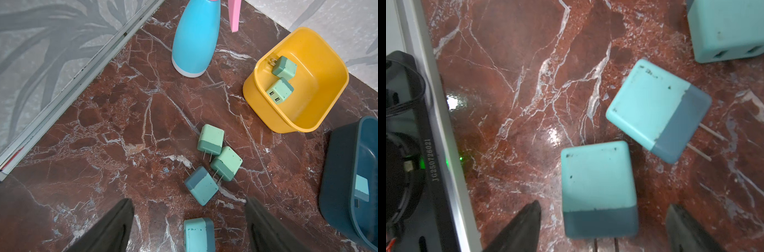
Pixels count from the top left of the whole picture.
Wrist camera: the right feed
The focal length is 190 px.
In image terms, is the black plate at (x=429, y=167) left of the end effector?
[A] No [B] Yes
B
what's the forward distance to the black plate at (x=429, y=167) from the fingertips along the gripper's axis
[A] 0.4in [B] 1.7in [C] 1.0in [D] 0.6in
B
